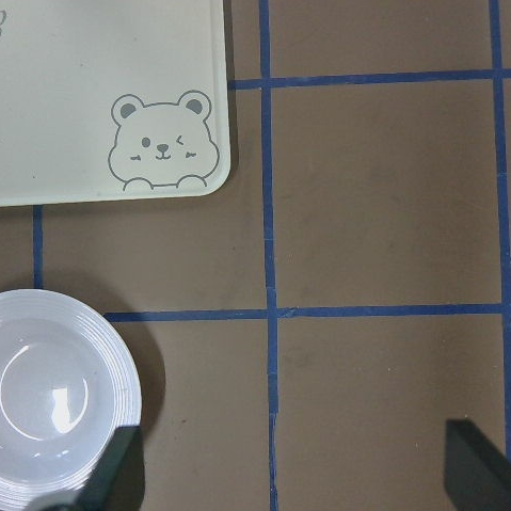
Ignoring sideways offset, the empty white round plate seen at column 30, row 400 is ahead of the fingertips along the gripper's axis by 13.7 in.
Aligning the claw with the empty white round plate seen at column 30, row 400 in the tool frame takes 9.8 in left and 5.0 in down.
